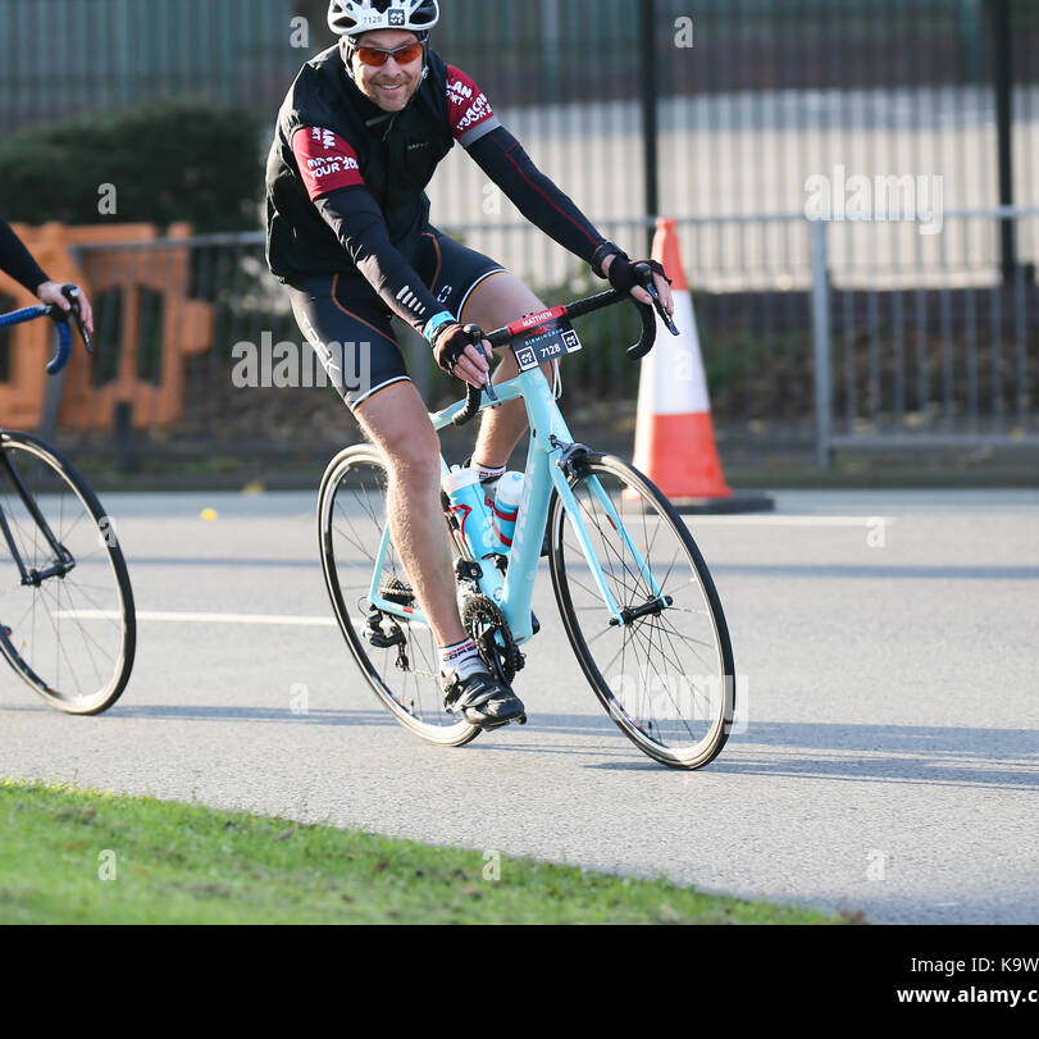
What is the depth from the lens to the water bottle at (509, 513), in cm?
1266.4
